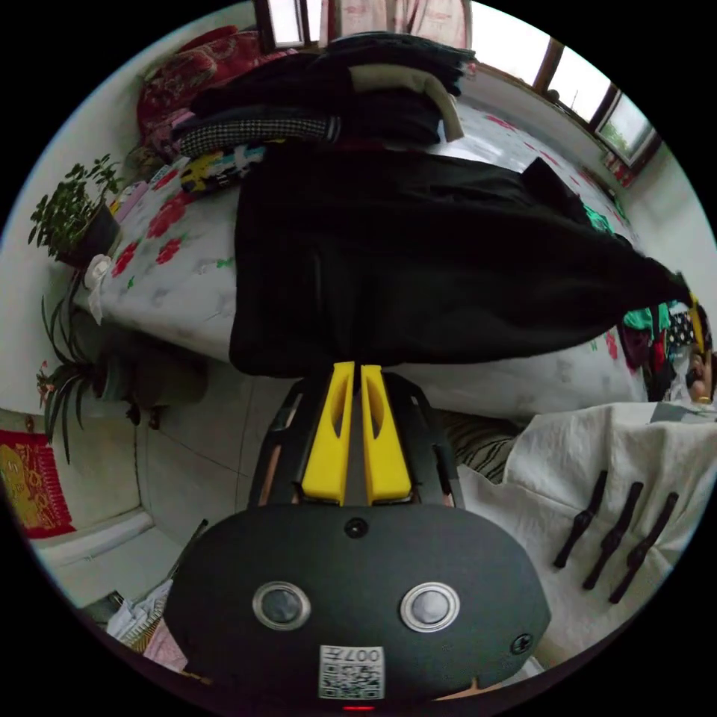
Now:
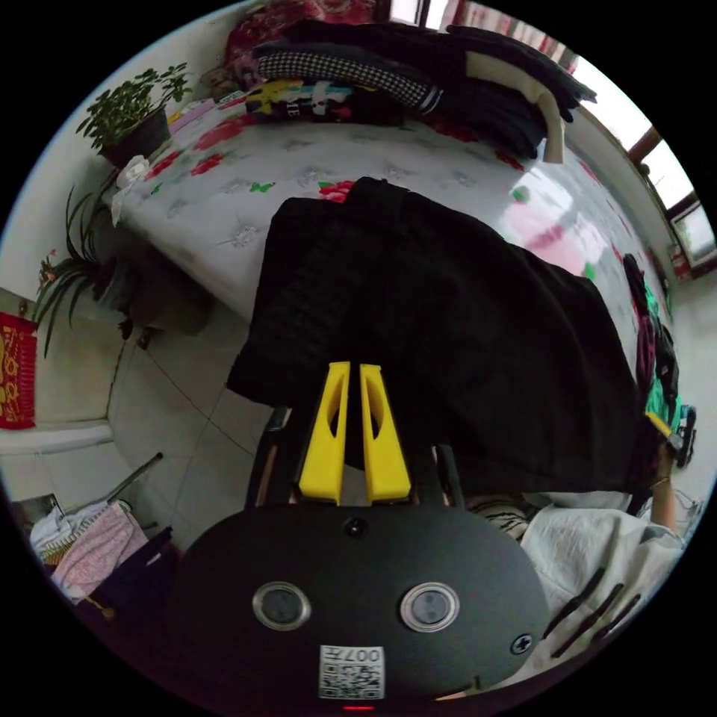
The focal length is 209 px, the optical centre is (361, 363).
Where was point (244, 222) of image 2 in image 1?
[225, 295]
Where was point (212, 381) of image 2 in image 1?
[230, 437]
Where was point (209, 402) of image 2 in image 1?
[233, 457]
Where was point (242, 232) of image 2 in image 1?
[226, 304]
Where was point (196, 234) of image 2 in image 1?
[187, 315]
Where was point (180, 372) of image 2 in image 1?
[197, 439]
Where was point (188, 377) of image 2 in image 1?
[207, 441]
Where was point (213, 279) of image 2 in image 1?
[215, 346]
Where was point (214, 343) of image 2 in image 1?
[220, 403]
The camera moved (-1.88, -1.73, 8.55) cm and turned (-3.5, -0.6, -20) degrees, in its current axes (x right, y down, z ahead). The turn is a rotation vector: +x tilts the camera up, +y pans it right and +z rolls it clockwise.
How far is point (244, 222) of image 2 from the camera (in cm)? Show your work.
Match in image 1: (225, 295)
Lens distortion: too large to triangulate
Depth ~ 24.9 cm
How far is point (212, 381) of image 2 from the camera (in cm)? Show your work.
Match in image 1: (230, 437)
Lens distortion: too large to triangulate
Depth ~ 118.5 cm
